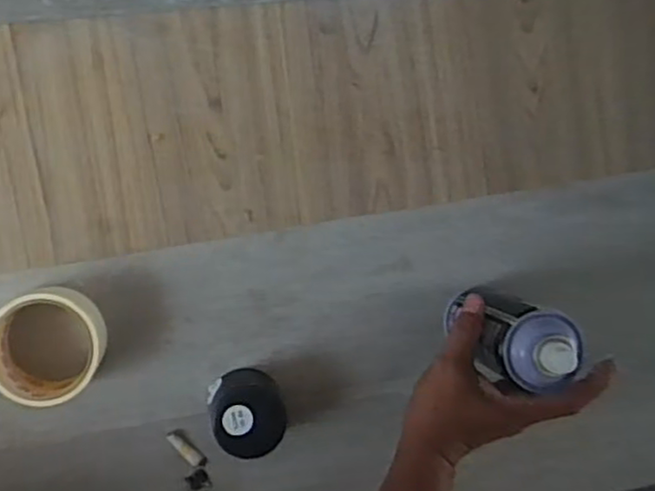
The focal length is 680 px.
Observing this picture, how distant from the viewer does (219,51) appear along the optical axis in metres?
0.587

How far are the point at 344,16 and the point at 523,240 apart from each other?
27.1 centimetres

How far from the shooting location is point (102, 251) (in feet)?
1.906

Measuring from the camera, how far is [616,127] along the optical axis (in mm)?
663

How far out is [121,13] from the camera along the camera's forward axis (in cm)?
56.5

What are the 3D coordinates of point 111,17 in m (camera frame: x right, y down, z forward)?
(-0.187, -0.197, 0.564)

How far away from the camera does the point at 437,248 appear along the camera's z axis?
64.6cm

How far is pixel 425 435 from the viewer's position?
549mm

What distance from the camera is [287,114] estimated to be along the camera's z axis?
1.968 feet

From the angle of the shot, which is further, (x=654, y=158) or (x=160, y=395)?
(x=654, y=158)

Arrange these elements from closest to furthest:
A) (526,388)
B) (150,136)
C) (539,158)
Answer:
(526,388), (150,136), (539,158)

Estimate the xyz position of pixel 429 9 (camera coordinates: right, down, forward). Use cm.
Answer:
(9.0, -21.5, 61.7)

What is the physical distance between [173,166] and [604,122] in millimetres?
408

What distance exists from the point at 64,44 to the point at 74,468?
0.373 meters

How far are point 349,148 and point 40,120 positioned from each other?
27.2cm

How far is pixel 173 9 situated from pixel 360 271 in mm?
286

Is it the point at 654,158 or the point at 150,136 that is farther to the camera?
the point at 654,158

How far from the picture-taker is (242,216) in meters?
0.601

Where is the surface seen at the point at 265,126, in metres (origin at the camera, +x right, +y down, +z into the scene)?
(-0.057, -0.107, 0.599)

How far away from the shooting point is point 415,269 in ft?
2.110

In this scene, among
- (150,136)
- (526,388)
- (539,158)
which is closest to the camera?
(526,388)

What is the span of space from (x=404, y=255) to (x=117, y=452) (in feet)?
1.041

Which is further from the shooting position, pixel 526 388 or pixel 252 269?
pixel 252 269
